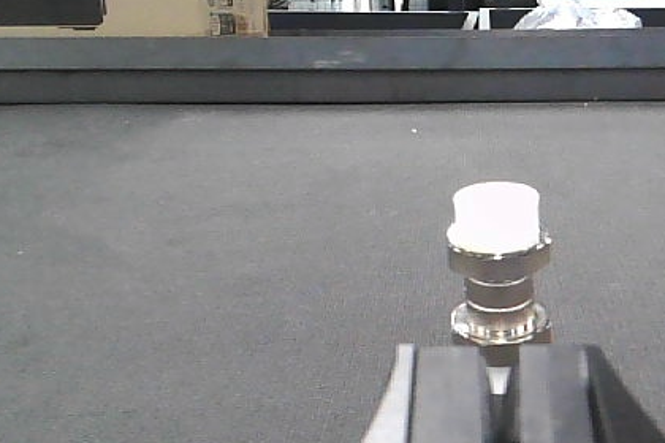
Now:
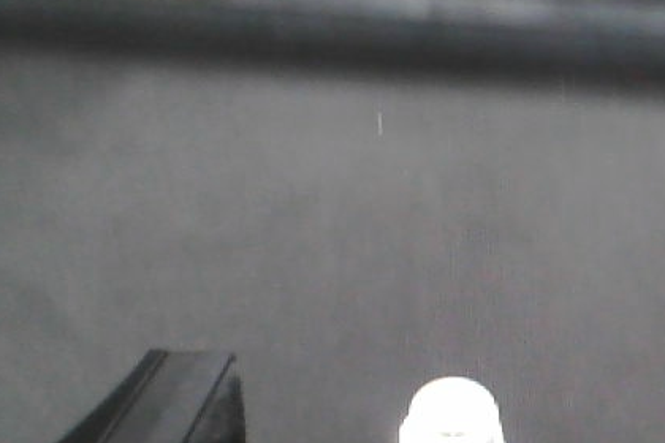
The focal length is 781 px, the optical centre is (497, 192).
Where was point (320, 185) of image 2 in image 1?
[360, 168]
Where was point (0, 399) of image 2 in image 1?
[54, 304]
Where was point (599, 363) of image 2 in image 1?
[643, 262]
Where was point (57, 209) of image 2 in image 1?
[113, 191]
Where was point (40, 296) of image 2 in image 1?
[95, 242]
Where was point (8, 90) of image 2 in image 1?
[69, 126]
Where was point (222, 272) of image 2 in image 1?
[268, 222]
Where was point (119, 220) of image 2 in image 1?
[170, 195]
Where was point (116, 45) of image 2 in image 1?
[168, 97]
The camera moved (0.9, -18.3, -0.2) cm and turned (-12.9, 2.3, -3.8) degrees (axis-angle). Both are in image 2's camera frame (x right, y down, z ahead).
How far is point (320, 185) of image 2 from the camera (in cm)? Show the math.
In image 1: (360, 168)
Lens distortion: small
With the camera's turn undone = (360, 168) rotated by (12.9, -2.3, 3.8) degrees = (330, -24)
Shift in y = -24 - 185 = -209 px
Pixels from centre = -24 - 192 = -216 px
Depth = (focal length * move down - pixels from centre * move ahead) / shift = (781 * (-18.3) - (-216) * (-0.2)) / (-209) = (-14292.3 - 43.2) / (-209) = -14335.5 / (-209) = 68.6 cm
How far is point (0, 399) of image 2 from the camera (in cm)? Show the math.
In image 1: (54, 304)
Lens distortion: small
With the camera's turn undone = (54, 304) rotated by (12.9, -2.3, 3.8) degrees = (12, 97)
Shift in y = 97 - 399 = -302 px
Pixels from centre = 97 - 192 = -95 px
Depth = (focal length * move down - pixels from centre * move ahead) / shift = (781 * (-18.3) - (-95) * (-0.2)) / (-302) = (-14292.3 - 19) / (-302) = -14311.3 / (-302) = 47.4 cm
